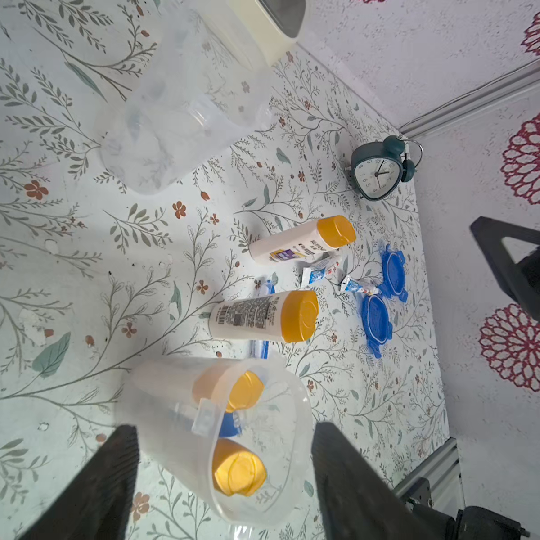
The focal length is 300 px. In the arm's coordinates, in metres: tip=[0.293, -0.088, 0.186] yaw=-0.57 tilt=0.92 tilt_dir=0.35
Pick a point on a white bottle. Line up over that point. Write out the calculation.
White bottle: at (322, 235)
Going straight down, the gripper lands at: (89, 380)
Error right in the image: about 0.169 m
Error up in the image: about 0.117 m
Image right, in the arm's axes = (cos(yaw), sin(yaw)) = (cos(-0.57), sin(-0.57)) = (0.842, -0.540)
Image up, in the arm's axes = (-sin(yaw), cos(yaw)) = (0.540, 0.842)
Move = error right * image right + error up * image up = 0.169 * (0.842, -0.540) + 0.117 * (0.540, 0.842) = (0.205, 0.007) m
Target = tip + move = (0.293, -0.088) + (0.205, 0.007) = (0.498, -0.081) m
Distance to move = sqrt(0.205^2 + 0.007^2) = 0.205 m
Lined up already (within 0.02 m)? 0.205 >= 0.02, so no
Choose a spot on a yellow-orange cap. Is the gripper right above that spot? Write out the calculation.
Yellow-orange cap: at (301, 302)
Going straight down, the gripper lands at: (89, 380)
Error right in the image: about 0.119 m
Error up in the image: about 0.054 m
Image right, in the arm's axes = (cos(yaw), sin(yaw)) = (cos(-0.57), sin(-0.57)) = (0.842, -0.540)
Image up, in the arm's axes = (-sin(yaw), cos(yaw)) = (0.540, 0.842)
Move = error right * image right + error up * image up = 0.119 * (0.842, -0.540) + 0.054 * (0.540, 0.842) = (0.129, -0.019) m
Target = tip + move = (0.293, -0.088) + (0.129, -0.019) = (0.422, -0.107) m
Distance to move = sqrt(0.129^2 + (-0.019)^2) = 0.130 m
Lined up (within 0.02 m)? 0.130 >= 0.02, so no
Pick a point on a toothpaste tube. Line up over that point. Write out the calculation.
Toothpaste tube: at (316, 272)
Going straight down, the gripper lands at: (89, 380)
Error right in the image: about 0.275 m
Error up in the image: about 0.110 m
Image right, in the arm's axes = (cos(yaw), sin(yaw)) = (cos(-0.57), sin(-0.57)) = (0.842, -0.540)
Image up, in the arm's axes = (-sin(yaw), cos(yaw)) = (0.540, 0.842)
Move = error right * image right + error up * image up = 0.275 * (0.842, -0.540) + 0.110 * (0.540, 0.842) = (0.291, -0.056) m
Target = tip + move = (0.293, -0.088) + (0.291, -0.056) = (0.584, -0.144) m
Distance to move = sqrt(0.291^2 + (-0.056)^2) = 0.296 m
Lined up already (within 0.02 m)? 0.296 >= 0.02, so no
